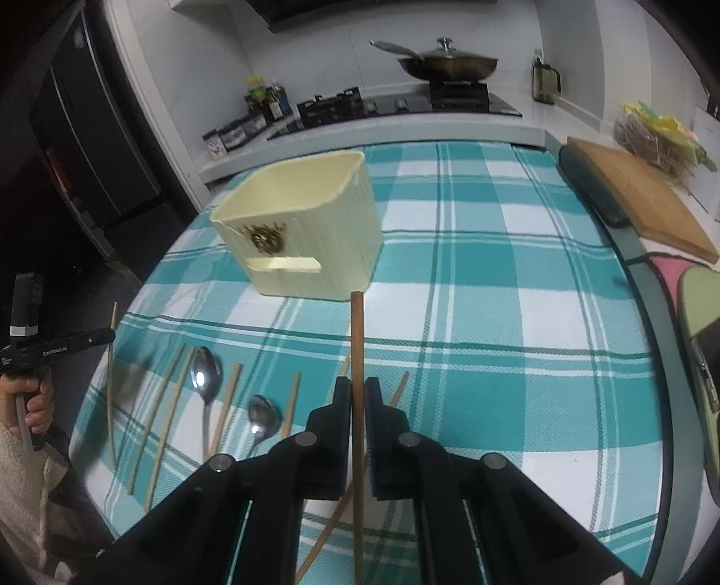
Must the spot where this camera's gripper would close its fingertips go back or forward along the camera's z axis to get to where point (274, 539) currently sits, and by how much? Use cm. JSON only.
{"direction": "back", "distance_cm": 9.2}

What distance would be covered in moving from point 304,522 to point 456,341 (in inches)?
8.36

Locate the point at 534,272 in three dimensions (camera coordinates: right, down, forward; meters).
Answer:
(0.208, -0.045, 0.271)

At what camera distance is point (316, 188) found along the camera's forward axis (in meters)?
0.33

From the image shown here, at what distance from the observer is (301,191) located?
0.34 meters

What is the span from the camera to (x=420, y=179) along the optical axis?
0.45 m

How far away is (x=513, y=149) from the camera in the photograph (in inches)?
18.50

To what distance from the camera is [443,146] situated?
51.9cm

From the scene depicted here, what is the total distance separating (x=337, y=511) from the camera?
0.18 meters

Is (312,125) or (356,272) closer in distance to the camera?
(356,272)

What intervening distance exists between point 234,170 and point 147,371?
0.67 m

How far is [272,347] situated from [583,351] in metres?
0.33

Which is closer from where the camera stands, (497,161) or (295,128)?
(497,161)

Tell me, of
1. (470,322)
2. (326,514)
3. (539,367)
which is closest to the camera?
(326,514)

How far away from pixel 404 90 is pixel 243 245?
105.5 centimetres

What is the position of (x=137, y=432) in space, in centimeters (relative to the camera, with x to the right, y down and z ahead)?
(-29.0, 16.1, 25.7)

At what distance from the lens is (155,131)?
548 millimetres

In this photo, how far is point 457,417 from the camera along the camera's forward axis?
0.20 metres

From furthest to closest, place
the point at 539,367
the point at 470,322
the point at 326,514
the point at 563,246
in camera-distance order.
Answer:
the point at 563,246, the point at 470,322, the point at 539,367, the point at 326,514

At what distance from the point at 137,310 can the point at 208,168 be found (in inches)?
22.05

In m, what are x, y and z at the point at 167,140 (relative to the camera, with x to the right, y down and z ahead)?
(-0.585, -0.532, 0.587)

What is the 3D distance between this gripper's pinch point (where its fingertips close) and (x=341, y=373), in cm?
13.1

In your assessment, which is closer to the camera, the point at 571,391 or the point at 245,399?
the point at 571,391

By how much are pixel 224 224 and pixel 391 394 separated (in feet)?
0.78

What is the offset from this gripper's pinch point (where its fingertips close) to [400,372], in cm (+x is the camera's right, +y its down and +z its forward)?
(4.0, 1.9, 11.6)

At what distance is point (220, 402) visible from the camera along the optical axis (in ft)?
0.87

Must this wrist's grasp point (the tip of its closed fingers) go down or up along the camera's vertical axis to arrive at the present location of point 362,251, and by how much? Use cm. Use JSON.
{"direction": "up", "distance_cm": 10.0}
